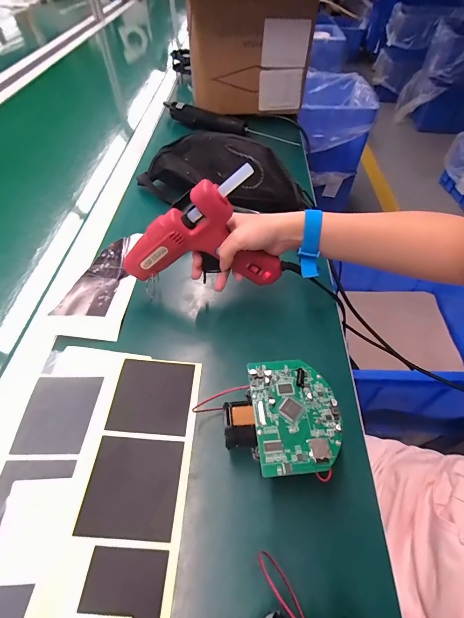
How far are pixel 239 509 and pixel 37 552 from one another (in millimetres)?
163

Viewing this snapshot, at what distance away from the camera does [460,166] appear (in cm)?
183.9

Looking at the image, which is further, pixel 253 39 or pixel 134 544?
pixel 253 39

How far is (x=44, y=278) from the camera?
45.3cm

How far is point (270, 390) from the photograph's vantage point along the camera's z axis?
0.27 meters

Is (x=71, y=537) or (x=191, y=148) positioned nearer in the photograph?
(x=71, y=537)

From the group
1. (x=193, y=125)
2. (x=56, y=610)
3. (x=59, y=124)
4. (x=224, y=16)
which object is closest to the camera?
(x=56, y=610)

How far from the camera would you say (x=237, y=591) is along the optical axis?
0.796 ft

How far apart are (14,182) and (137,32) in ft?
6.66

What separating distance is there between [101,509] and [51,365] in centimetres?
16.3

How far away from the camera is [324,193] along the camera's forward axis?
155.9cm

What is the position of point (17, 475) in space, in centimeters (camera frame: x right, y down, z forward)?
(-19.2, 14.9, 28.2)

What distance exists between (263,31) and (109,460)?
824 millimetres

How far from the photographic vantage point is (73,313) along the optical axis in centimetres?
39.2

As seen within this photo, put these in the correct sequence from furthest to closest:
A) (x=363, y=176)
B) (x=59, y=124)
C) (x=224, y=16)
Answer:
(x=363, y=176)
(x=59, y=124)
(x=224, y=16)

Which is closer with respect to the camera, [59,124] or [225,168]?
[225,168]

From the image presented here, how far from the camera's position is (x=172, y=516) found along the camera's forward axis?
0.27m

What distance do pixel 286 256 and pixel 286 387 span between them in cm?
17.9

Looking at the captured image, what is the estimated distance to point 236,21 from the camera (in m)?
0.62

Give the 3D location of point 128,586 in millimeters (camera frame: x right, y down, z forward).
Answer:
(-78, 210, 238)

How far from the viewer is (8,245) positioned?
0.50 m

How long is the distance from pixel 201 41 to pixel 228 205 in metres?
0.55

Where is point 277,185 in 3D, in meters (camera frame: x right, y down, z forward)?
(0.074, -0.199, 0.507)
